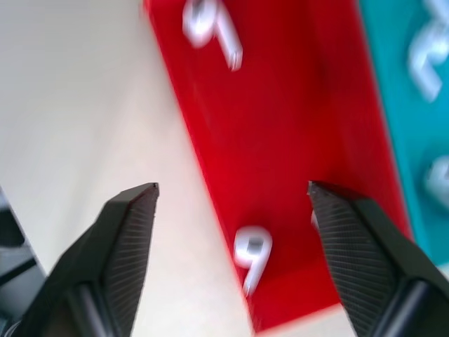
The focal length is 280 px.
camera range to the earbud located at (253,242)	160 millimeters.
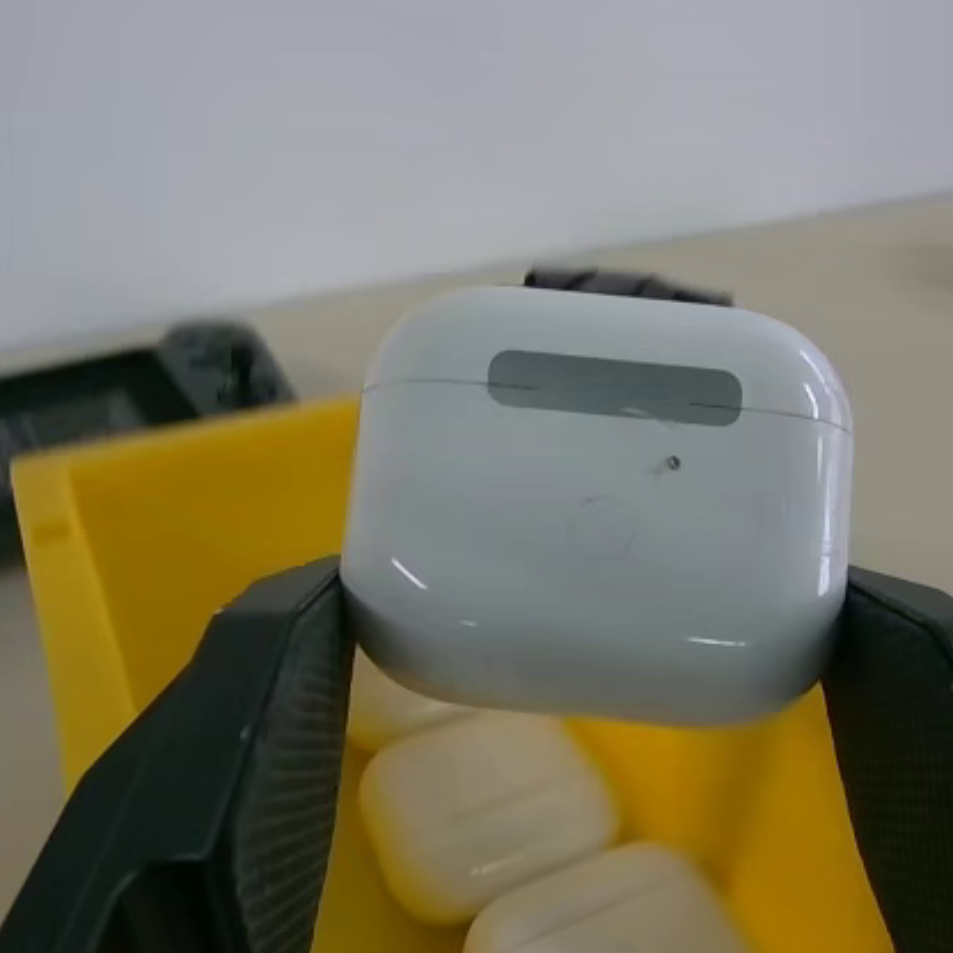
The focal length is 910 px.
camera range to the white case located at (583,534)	90 millimeters.
